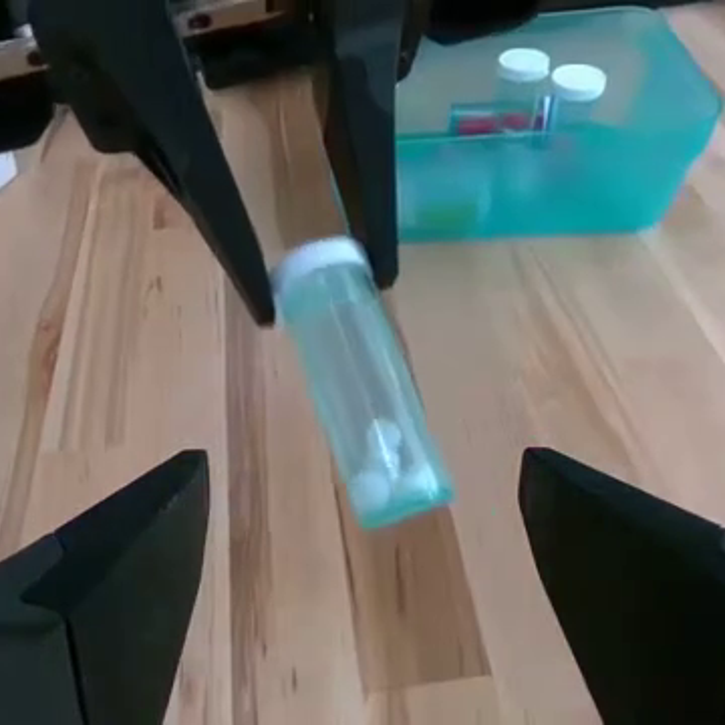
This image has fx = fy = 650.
> Switching this landscape shot to portrait by rotating it 90 degrees to the left, is the cap near (576, 79) below or above the bottle near (335, 323)?
above
> If horizontal pixel positions are counted from the image's right edge, is the cap near (576, 79)'s value larger or smaller than the gripper's?
smaller
> If you covered the right half of this photo with your hand, would most of the teal bin near (576, 178) still be visible?
no
> If the two objects were slid sideways until they lined up along the camera's line of sight, which would block the other from view, the cap near (576, 79) or the bottle near (335, 323)?
the bottle
